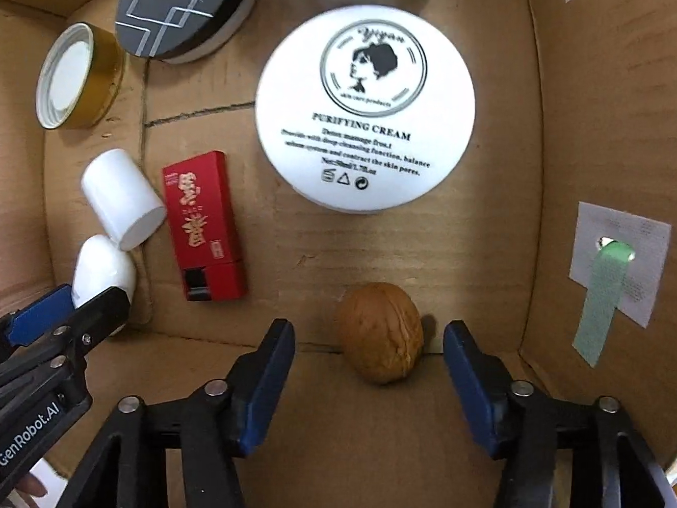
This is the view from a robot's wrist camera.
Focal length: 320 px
> Quick one: is the walnut under 2 centimeters wide?
no
> Could you work out the distance between the walnut at column 381, row 332 and the white cream jar at column 365, row 112? [centimetres]
A string stretched from the walnut to the white cream jar would measure 7.7 centimeters.
> Depth comparison between the white cream jar and the walnut: which is farther?
Measured from the camera, the farther of the white cream jar and the walnut is the walnut.
